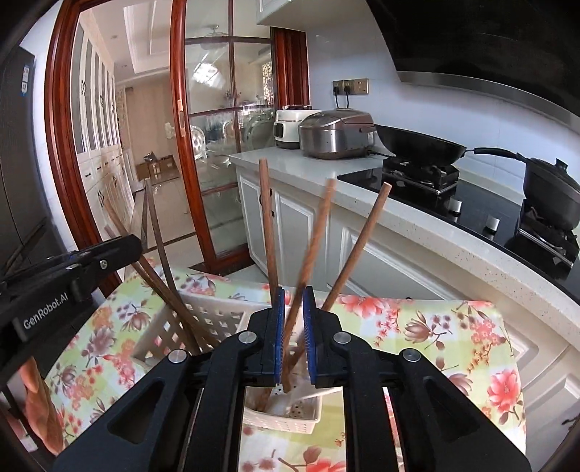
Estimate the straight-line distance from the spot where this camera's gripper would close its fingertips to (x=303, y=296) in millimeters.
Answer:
15

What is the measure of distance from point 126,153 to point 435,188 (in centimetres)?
505.4

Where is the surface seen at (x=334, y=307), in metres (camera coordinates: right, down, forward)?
(0.070, 0.112, 0.354)

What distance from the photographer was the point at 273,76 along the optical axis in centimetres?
121.0

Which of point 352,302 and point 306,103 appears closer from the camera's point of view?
point 352,302

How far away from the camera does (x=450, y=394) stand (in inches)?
1.69

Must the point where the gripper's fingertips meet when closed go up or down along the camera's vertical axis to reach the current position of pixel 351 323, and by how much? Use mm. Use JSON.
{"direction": "down", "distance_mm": 93}

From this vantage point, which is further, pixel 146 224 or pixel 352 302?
pixel 146 224

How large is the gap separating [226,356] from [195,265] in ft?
5.777

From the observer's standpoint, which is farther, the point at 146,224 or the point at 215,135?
the point at 146,224

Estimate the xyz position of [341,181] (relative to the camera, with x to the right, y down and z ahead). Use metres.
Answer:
(0.144, -0.168, 0.622)

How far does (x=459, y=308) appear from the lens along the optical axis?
0.310m

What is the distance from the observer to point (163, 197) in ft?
10.501

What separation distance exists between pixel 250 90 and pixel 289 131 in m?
0.486

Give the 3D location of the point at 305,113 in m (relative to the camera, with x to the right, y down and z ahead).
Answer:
(0.073, -0.661, 1.040)

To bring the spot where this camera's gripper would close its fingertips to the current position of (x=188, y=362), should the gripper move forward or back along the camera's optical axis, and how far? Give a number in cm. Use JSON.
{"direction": "back", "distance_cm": 6.5}

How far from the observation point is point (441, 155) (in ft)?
1.578

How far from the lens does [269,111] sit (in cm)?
136.2

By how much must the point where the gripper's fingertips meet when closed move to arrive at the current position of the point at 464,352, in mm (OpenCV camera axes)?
(267, 138, 108)

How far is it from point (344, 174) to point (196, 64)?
1131mm

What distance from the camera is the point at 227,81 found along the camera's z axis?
1089 millimetres

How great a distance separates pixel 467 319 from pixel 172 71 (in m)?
1.545

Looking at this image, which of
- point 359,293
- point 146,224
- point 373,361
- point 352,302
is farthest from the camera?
point 146,224

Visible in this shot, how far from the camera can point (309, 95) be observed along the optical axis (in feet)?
4.179

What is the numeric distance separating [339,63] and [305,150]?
66.2 cm

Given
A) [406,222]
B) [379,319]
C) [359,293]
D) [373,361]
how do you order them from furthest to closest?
1. [359,293]
2. [406,222]
3. [379,319]
4. [373,361]

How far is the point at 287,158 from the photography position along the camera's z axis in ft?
3.165
